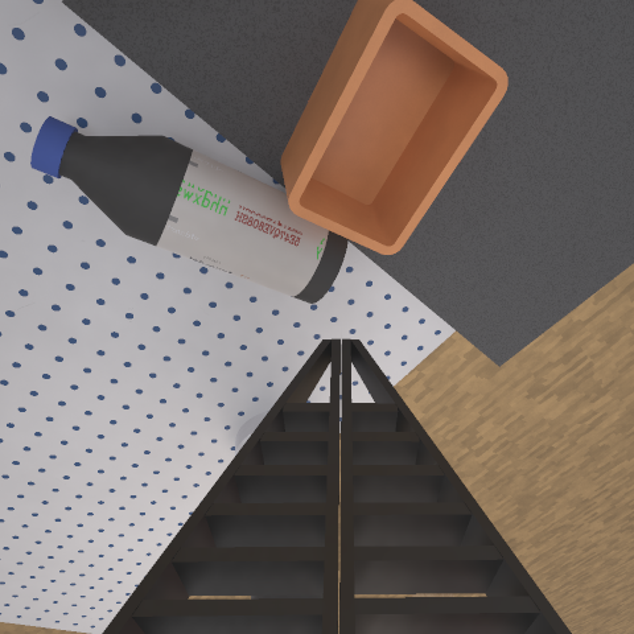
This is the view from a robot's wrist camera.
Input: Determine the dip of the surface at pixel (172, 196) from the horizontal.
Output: Approx. 25°.
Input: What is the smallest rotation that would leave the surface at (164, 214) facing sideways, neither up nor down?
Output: Approx. 86°.
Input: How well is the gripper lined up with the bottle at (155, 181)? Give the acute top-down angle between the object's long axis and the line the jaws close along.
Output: Approx. 29°.
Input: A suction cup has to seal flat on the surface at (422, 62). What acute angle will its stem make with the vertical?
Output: Approx. 0°.
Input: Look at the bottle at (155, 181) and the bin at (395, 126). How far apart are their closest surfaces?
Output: Approx. 4 mm.
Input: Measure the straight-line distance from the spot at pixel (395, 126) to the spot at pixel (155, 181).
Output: Approx. 158 mm.
